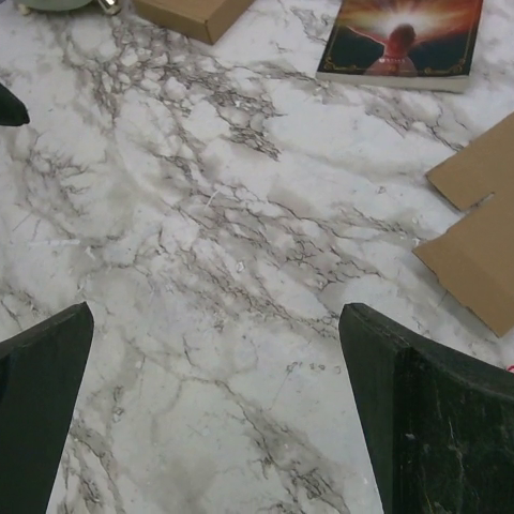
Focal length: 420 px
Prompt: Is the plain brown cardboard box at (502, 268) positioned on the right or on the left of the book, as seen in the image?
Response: right

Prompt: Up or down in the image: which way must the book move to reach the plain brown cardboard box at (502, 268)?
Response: down

